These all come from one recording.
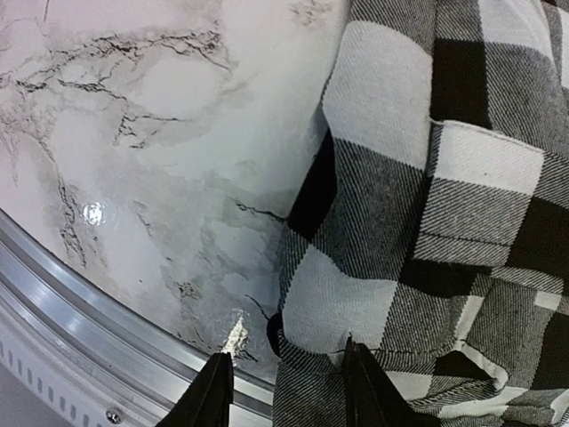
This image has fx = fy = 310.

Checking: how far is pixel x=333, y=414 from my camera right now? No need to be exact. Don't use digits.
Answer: Nine centimetres.
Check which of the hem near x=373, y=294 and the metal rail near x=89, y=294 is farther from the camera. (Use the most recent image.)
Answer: The metal rail.
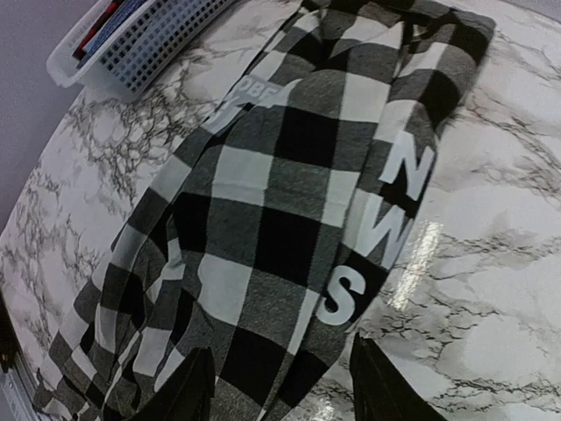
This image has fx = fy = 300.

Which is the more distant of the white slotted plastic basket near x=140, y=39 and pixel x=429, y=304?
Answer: The white slotted plastic basket near x=140, y=39.
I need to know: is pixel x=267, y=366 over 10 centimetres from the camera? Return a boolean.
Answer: True
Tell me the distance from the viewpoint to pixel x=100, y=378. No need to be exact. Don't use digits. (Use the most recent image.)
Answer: Twenty-two centimetres.
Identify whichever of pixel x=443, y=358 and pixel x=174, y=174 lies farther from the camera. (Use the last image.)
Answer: Pixel x=174, y=174.
